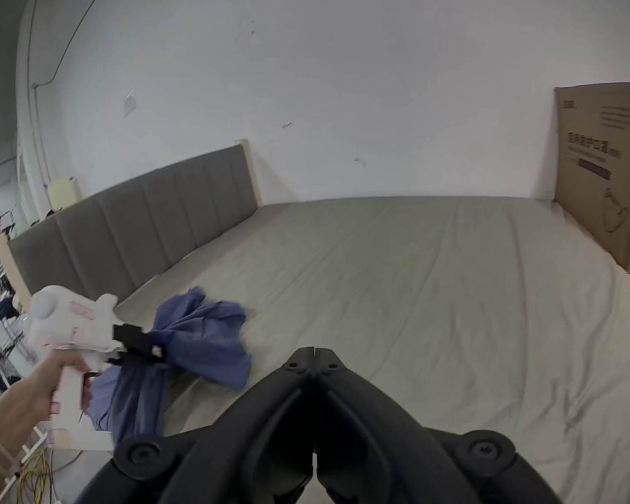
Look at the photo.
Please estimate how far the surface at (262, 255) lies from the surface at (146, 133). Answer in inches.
Somewhere around 62 in.
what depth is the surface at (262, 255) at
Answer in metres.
About 0.76 m.
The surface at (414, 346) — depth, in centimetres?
I'd estimate 36 cm.
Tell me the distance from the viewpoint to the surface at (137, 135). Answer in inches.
Maybe 59 in.
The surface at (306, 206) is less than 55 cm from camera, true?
Nope
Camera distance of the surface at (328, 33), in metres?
It's roughly 0.80 m from the lens.
